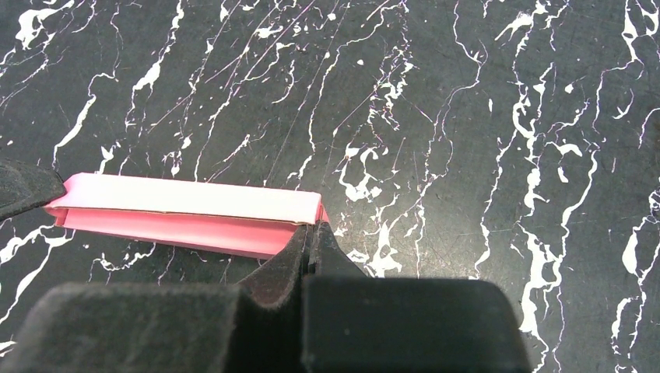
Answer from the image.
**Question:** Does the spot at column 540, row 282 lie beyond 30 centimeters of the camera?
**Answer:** no

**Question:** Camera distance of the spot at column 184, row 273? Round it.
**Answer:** about 23 centimeters

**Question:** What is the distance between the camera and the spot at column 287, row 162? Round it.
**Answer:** about 24 centimeters

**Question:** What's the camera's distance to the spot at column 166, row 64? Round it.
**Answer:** about 27 centimeters

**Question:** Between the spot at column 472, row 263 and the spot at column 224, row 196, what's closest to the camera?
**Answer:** the spot at column 224, row 196

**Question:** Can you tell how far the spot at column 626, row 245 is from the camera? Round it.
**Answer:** about 22 centimeters

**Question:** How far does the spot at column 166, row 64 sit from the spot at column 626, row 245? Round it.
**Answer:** about 36 centimeters

